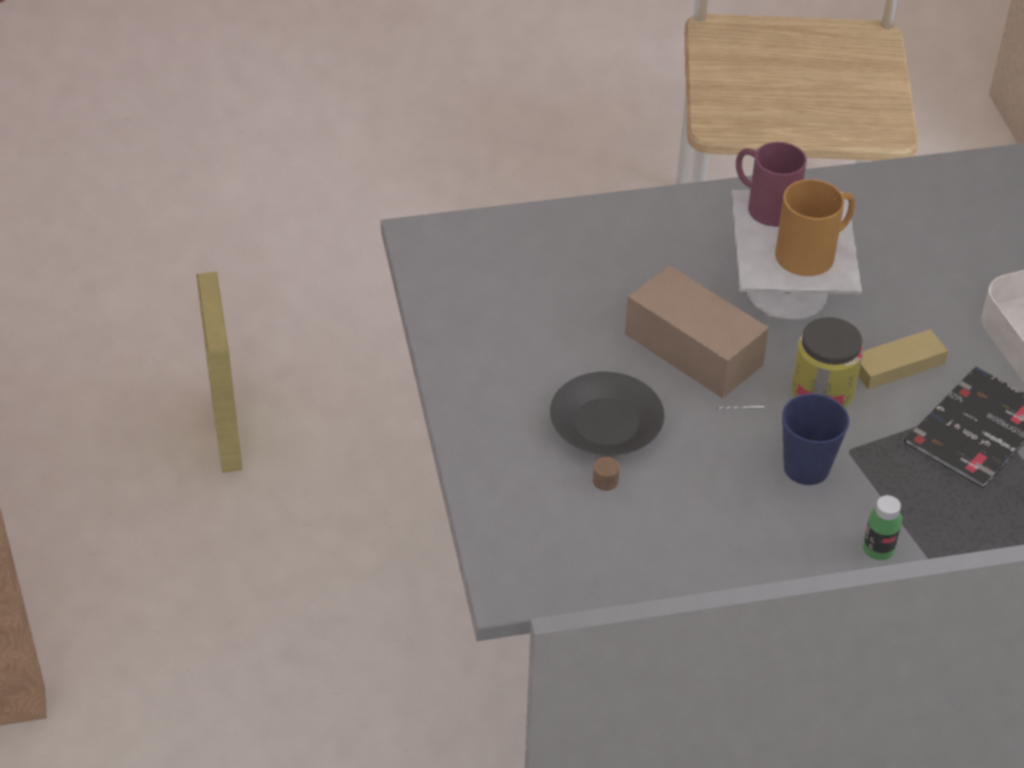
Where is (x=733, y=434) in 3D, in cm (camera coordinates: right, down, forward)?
(30.7, 7.0, 283.3)

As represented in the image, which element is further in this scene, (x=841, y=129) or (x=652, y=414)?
(x=841, y=129)

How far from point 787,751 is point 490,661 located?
134.9 centimetres

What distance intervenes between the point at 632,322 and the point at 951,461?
0.491 m

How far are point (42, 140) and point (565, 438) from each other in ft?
7.131

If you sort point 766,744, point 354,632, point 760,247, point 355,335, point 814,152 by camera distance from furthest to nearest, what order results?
point 355,335 → point 814,152 → point 354,632 → point 760,247 → point 766,744

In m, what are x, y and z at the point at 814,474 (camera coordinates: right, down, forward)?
(0.407, 0.122, 2.749)

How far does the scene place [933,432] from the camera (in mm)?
2829

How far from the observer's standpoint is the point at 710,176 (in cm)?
450.9

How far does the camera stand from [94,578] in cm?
370.1

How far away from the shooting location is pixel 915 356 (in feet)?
9.538

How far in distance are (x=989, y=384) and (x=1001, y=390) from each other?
0.019 meters

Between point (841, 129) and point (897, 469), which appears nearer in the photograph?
point (897, 469)

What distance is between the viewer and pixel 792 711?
7.321 feet

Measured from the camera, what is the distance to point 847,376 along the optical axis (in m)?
2.811

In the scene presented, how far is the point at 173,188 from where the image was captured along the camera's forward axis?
4.447 m

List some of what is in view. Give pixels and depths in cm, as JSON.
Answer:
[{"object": "block", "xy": [901, 359], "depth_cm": 290.2}, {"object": "mug", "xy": [771, 178], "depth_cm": 290.8}]

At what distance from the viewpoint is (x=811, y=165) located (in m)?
4.542
